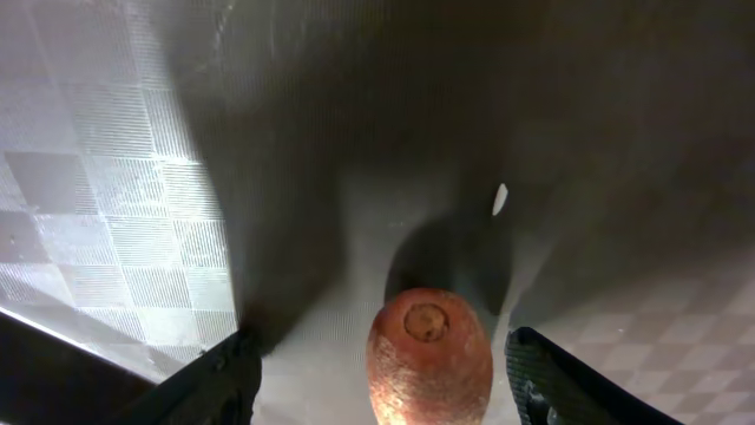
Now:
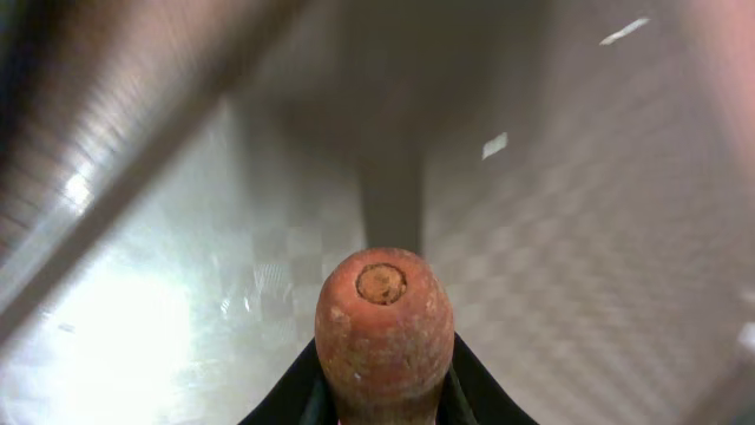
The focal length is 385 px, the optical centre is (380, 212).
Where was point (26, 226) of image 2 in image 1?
out of view
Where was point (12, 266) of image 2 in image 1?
out of view
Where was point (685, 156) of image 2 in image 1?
out of view
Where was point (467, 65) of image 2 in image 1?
out of view
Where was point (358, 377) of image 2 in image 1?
moved
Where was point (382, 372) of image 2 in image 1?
moved
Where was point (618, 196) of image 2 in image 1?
out of view
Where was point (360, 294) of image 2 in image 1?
moved
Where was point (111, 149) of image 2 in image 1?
out of view
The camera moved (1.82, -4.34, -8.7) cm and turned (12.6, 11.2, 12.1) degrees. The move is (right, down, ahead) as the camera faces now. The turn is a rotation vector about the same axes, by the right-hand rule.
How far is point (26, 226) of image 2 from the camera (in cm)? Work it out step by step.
In image 1: out of view, so can't triangulate
Estimated depth: about 11.4 cm
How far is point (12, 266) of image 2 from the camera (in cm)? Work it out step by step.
In image 1: out of view, so can't triangulate
Estimated depth: about 11.6 cm
